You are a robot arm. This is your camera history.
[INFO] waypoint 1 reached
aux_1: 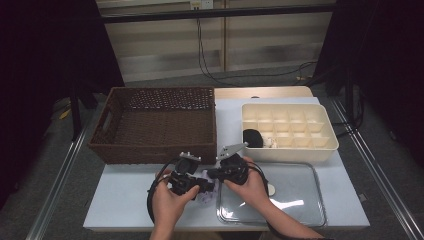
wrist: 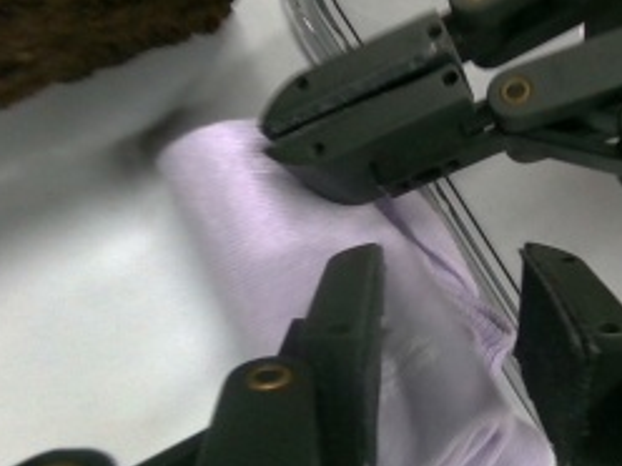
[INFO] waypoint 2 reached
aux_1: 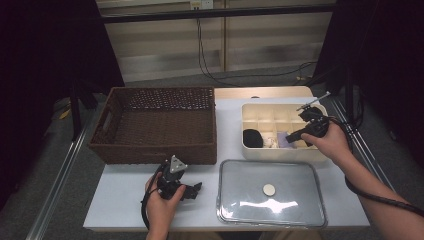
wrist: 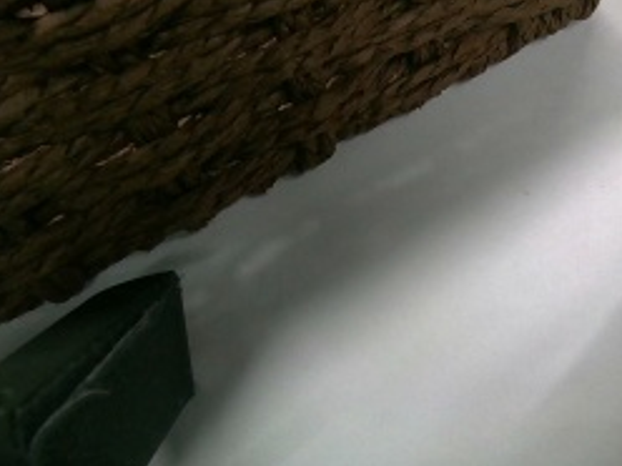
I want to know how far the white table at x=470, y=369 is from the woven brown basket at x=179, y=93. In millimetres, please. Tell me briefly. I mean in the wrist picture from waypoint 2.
Estimated: 66 millimeters.

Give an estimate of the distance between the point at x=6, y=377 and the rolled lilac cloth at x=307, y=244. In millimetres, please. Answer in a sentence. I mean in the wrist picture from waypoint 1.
The distance is about 66 millimeters.

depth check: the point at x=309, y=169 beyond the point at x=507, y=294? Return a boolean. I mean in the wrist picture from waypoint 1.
false

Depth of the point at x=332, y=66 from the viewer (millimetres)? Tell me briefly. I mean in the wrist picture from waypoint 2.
98 millimeters.

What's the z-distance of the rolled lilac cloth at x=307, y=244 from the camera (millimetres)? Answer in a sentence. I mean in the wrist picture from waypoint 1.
The camera is 102 millimeters from the rolled lilac cloth at x=307, y=244.

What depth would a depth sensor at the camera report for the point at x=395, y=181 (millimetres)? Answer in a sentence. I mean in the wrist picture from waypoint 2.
It's 112 millimeters away.

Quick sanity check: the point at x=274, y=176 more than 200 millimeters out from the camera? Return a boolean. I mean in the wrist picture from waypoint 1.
false

